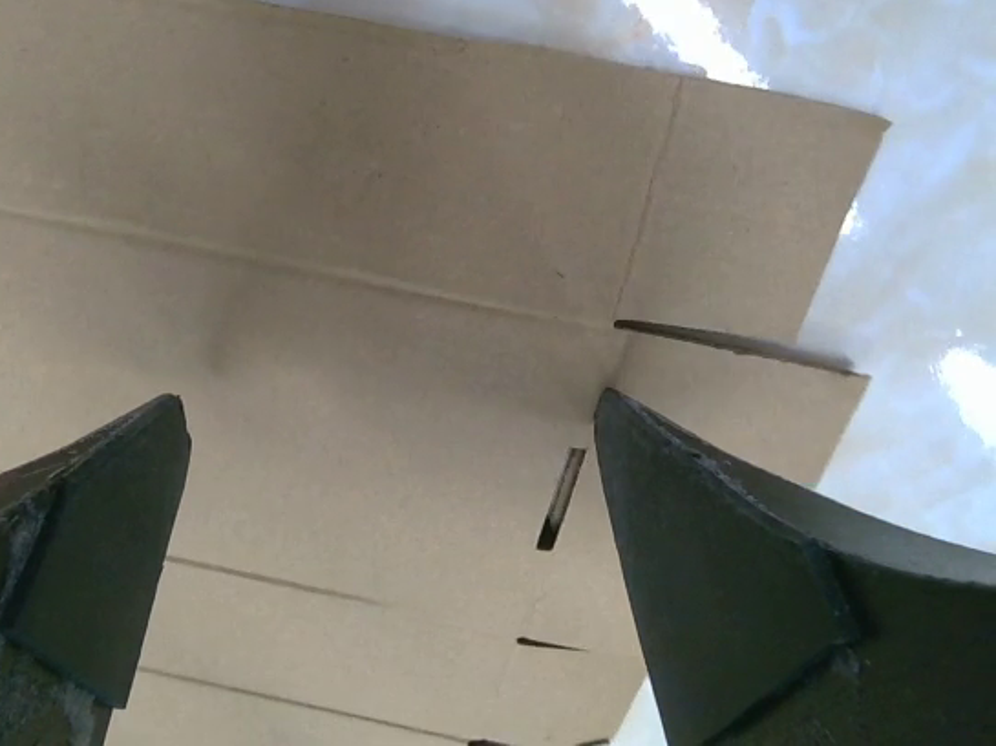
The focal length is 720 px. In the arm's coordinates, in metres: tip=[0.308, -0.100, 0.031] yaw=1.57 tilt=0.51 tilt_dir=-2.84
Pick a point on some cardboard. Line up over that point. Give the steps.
Cardboard: pixel (112, 189)
Going straight down, the gripper lands at: (403, 382)
Offset right in the picture ~ -0.061 m
Offset up in the picture ~ 0.042 m
Picture right, in the arm's axes = (cos(yaw), sin(yaw)) = (cos(1.57), sin(1.57)) = (0.001, 1.000)
Picture up, in the arm's axes = (-sin(yaw), cos(yaw)) = (-1.000, 0.001)
Move = offset right * picture right + offset up * picture up = -0.061 * (0.001, 1.000) + 0.042 * (-1.000, 0.001) = (-0.042, -0.061) m
Target = tip + move = (0.308, -0.100) + (-0.042, -0.061) = (0.266, -0.161) m
Distance to move = sqrt((-0.042)**2 + (-0.061)**2) = 0.074 m
Lined up already (within 0.02 m)? 0.074 >= 0.02, so no
